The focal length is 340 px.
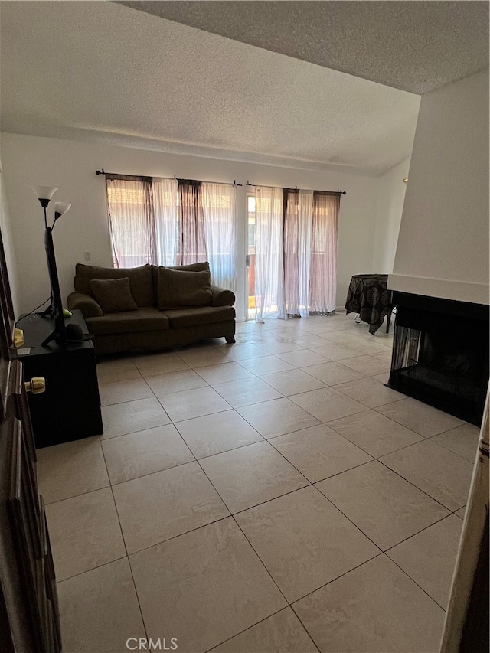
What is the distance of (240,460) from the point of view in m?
2.09

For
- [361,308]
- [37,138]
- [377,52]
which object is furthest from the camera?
[361,308]

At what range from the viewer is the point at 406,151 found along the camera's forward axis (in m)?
5.27

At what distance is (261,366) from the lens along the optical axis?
3.67 metres

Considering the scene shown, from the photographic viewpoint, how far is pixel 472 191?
2447 millimetres

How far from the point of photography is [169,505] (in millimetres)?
1730

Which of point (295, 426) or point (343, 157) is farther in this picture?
point (343, 157)

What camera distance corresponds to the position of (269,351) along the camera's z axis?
4141mm

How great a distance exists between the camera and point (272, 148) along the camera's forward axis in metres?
4.70

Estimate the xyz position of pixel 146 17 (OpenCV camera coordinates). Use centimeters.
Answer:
(-65, -205, 226)

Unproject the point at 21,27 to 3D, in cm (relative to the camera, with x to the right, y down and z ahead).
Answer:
(-149, -199, 226)

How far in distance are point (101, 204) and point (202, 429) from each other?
10.9ft

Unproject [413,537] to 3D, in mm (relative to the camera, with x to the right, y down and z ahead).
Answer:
(771, 966, 1560)

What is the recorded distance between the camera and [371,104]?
374 centimetres

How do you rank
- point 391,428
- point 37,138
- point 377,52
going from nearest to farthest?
point 377,52 → point 391,428 → point 37,138

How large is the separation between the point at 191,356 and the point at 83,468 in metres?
2.04

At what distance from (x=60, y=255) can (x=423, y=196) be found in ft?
13.2

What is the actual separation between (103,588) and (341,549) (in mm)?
992

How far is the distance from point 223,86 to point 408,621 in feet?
12.7

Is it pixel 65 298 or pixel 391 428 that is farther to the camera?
pixel 65 298

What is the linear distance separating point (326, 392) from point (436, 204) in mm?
1773

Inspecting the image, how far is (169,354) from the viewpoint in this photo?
13.3 ft

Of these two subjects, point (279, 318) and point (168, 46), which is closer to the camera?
point (168, 46)
